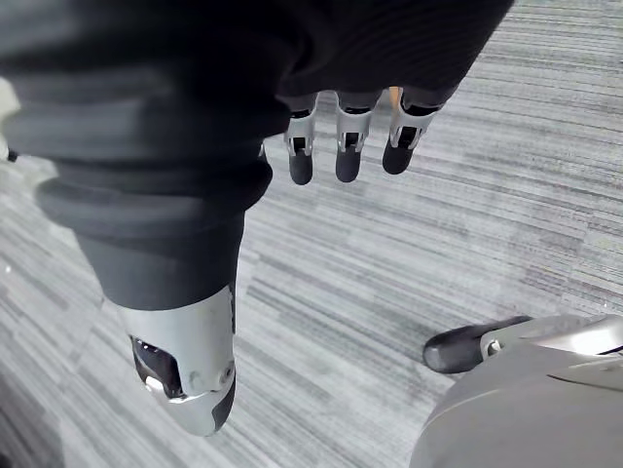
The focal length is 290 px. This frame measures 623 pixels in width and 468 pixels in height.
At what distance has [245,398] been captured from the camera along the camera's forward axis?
65.7 centimetres

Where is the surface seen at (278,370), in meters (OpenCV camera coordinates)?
(-0.053, 0.271, 0.639)

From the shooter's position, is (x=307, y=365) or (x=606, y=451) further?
(x=307, y=365)

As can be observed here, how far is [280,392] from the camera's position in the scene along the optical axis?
2.062ft

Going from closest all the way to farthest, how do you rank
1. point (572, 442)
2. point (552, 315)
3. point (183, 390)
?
point (183, 390) → point (572, 442) → point (552, 315)

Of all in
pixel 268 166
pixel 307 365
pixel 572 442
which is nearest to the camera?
pixel 268 166

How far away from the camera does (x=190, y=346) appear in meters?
0.072

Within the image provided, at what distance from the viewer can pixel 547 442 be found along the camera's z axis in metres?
0.119

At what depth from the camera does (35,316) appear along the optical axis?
39.62 inches

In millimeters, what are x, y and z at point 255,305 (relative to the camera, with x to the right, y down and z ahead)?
(-112, 143, 693)

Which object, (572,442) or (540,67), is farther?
(540,67)

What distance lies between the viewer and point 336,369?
59.3cm

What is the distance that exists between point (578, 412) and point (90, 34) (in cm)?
20.6

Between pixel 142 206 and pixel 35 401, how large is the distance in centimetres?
130.7

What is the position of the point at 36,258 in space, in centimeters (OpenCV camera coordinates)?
(-96.8, 5.1, 106.5)

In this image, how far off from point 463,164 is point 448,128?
0.084 metres

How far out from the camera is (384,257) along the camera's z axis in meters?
0.599

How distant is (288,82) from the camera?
63 millimetres

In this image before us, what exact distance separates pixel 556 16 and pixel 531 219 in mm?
405

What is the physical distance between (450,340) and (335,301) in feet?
0.727

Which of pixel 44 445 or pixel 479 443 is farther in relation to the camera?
pixel 44 445

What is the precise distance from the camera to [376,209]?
624 mm

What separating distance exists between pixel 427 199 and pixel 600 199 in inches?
10.51
